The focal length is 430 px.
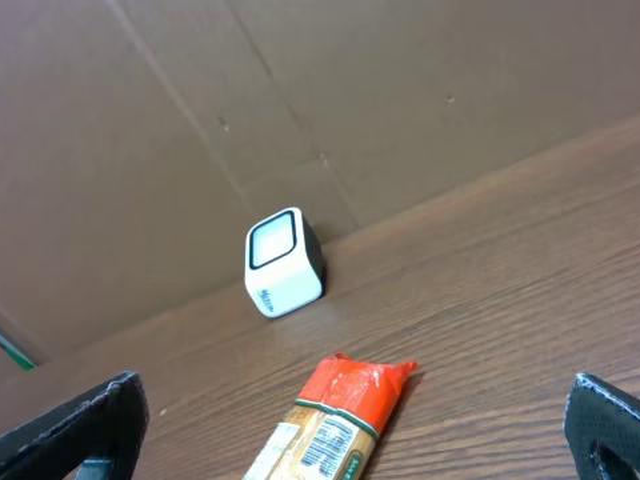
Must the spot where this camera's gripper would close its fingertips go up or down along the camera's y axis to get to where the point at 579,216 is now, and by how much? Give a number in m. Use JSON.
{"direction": "up", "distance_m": 0.058}

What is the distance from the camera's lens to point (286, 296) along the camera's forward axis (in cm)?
55.0

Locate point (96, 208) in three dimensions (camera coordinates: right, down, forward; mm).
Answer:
(-373, -53, 756)

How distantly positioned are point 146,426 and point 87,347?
91.8 centimetres

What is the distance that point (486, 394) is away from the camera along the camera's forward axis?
29.8 cm

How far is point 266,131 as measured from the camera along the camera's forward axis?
627 millimetres

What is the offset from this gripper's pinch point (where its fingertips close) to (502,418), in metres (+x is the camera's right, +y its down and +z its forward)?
(0.113, 0.084, 0.182)

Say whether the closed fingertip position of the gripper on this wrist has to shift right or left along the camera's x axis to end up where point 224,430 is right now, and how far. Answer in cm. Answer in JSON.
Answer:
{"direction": "left", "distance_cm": 9.9}

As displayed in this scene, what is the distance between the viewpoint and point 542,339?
311 mm

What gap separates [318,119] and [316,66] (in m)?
0.070

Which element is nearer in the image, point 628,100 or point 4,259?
point 628,100

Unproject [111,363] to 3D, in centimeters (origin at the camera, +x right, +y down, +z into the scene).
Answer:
(-34.7, 20.6, 75.1)

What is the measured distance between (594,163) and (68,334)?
99.5cm

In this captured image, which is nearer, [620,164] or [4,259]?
[620,164]

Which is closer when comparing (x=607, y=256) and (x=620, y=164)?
(x=607, y=256)

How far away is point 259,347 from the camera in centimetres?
53.0

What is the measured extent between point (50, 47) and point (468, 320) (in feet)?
2.169

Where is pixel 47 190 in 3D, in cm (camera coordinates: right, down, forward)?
(-45.3, -8.4, 75.6)

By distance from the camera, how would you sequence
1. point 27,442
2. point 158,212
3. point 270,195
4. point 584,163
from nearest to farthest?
1. point 27,442
2. point 584,163
3. point 270,195
4. point 158,212

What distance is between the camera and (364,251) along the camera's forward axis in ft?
1.958

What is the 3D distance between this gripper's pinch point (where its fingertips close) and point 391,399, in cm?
24.8

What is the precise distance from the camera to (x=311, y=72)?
574 mm

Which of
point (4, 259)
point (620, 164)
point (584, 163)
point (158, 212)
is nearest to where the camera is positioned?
point (620, 164)

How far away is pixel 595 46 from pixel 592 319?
0.371 m

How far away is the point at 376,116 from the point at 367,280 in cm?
22.7

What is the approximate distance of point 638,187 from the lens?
15.56 inches

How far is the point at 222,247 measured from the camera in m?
0.745
